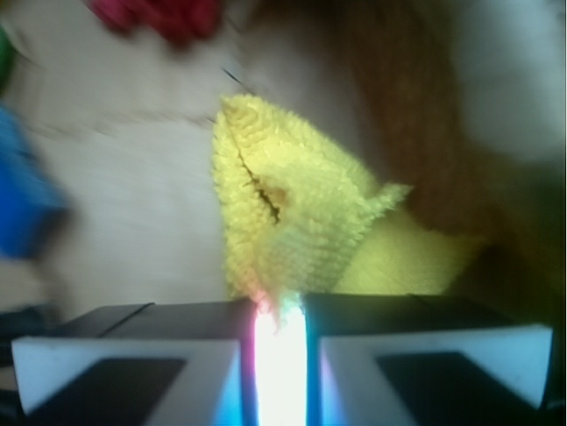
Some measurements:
Give me the depth of pixel [108, 116]. Measure in cm. Number only. 12.2
